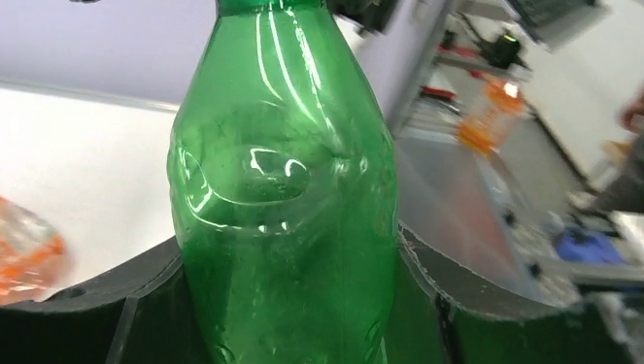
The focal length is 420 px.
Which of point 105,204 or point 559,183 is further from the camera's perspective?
point 559,183

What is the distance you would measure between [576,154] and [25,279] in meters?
2.740

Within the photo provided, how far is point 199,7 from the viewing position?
74.5 cm

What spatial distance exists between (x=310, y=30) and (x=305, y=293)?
53mm

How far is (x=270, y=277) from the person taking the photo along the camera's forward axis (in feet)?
0.291

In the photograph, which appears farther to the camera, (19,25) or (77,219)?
(19,25)

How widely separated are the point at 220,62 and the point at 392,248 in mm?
54

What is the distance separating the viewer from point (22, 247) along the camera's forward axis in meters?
0.511

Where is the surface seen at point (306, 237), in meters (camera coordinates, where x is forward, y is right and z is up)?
(0.082, -0.003, -0.011)

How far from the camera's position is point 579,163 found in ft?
8.038

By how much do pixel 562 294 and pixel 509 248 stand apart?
0.117 metres

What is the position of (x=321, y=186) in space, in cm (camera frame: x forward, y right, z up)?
(8.2, 0.0, -0.1)

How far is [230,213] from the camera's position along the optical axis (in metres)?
0.082

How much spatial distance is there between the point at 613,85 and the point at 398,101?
2037 millimetres

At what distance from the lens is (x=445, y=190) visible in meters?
0.873

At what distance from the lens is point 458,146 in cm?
100.2

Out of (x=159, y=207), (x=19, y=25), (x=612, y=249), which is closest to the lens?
(x=159, y=207)

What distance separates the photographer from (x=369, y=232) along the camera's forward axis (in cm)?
8.7

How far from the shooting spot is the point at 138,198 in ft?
2.170

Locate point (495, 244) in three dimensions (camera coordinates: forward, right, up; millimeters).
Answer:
(802, 331, -118)

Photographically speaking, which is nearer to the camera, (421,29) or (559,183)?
(421,29)

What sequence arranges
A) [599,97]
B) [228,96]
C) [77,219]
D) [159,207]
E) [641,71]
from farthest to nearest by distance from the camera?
1. [599,97]
2. [641,71]
3. [159,207]
4. [77,219]
5. [228,96]

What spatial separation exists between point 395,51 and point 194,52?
40.1 centimetres
